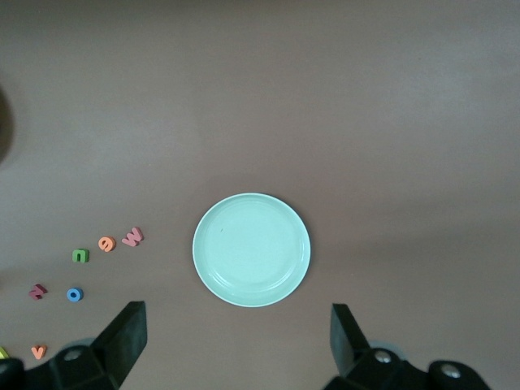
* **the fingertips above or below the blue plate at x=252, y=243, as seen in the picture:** below
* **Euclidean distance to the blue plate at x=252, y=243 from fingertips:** 384 millimetres
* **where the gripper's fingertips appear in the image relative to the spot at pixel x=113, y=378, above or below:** above
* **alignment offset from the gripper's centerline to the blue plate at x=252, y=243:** left: 3 millimetres, then down: 66 millimetres
